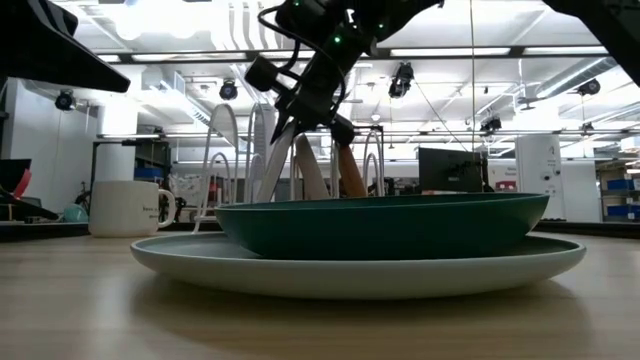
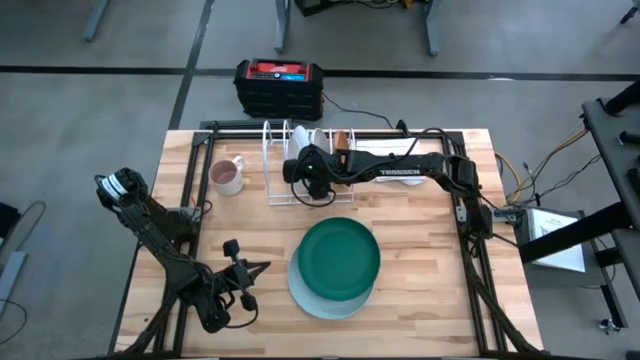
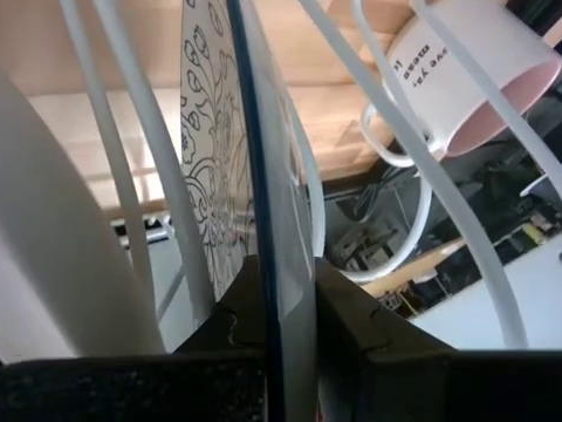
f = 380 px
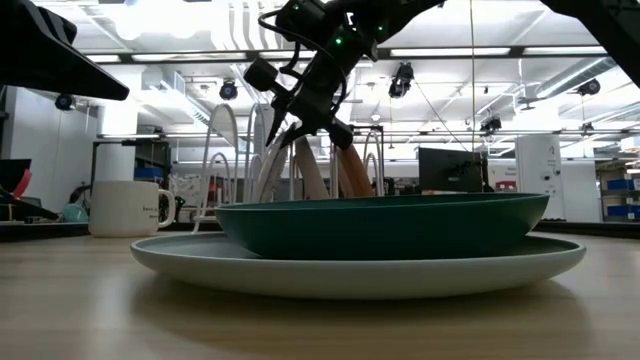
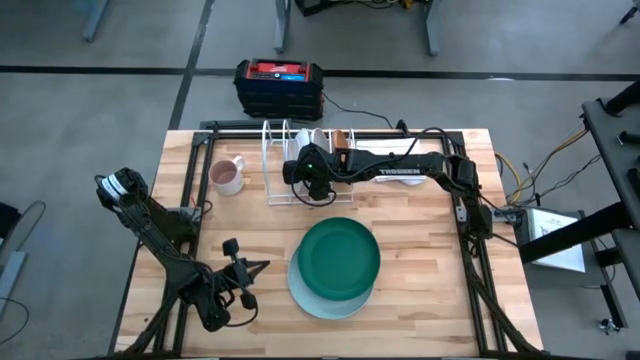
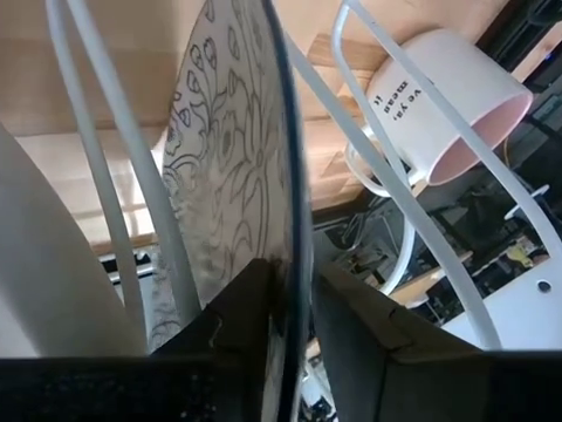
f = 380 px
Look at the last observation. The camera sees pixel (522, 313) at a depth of 16.3 cm.
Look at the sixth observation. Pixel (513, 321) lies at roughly 16.7 cm from the camera.
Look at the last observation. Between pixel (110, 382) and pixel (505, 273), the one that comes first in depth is pixel (110, 382).
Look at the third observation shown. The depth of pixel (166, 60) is 20.7 cm.
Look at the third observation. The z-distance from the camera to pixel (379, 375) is 5.1 cm.
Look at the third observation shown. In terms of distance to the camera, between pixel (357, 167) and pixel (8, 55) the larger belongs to pixel (357, 167).
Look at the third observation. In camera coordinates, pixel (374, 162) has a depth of 48.5 cm.
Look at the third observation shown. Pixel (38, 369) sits 3.3 cm from the camera.
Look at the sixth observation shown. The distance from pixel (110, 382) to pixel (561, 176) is 424.0 cm.
